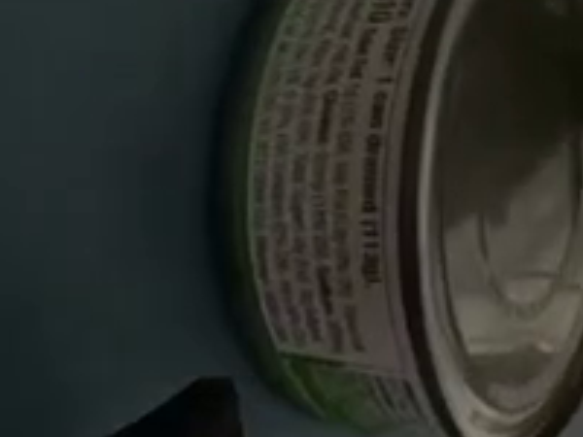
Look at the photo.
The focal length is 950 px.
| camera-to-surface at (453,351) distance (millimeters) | 121 |
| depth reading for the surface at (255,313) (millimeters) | 134 |
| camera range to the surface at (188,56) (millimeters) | 130 |
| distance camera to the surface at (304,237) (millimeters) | 124 |
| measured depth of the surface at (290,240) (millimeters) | 126 |
